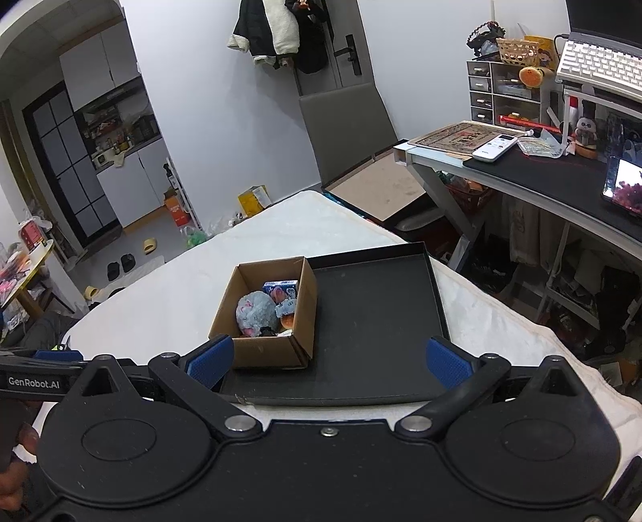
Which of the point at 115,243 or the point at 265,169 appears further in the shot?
the point at 115,243

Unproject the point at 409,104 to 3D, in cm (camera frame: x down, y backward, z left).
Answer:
(-61.0, -99.3, -30.4)

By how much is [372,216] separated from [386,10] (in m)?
0.82

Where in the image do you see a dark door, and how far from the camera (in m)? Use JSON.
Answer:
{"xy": [344, 52], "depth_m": 1.108}

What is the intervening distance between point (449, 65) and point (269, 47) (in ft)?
2.82

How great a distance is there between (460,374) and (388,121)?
3.935 ft

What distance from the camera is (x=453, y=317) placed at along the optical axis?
1.572 feet

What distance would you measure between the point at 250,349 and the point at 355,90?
3.298 feet

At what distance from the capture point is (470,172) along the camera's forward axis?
0.45m

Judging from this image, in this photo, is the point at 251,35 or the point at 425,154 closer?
the point at 425,154

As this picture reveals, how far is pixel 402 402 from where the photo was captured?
1.275 ft

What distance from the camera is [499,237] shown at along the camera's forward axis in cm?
87.2

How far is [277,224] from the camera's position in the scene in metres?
0.89

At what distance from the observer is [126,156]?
2.14 meters

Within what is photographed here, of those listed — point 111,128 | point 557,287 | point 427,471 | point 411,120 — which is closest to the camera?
point 427,471

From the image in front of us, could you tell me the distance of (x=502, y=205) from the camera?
34.43 inches

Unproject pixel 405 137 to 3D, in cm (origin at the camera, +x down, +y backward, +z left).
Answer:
(-51.6, -111.0, -30.7)

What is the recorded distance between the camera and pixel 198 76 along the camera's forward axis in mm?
1297
